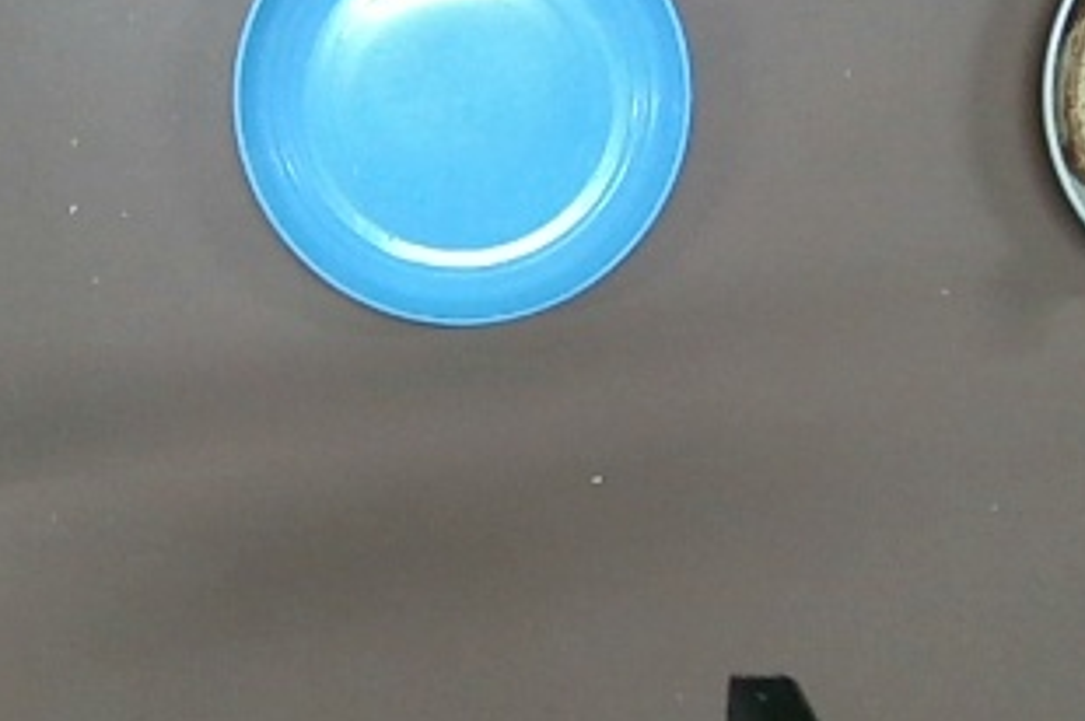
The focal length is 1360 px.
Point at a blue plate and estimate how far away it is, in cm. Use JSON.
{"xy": [463, 78], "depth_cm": 60.3}
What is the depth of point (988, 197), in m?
0.631
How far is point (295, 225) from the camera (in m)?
0.597
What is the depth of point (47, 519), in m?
0.624
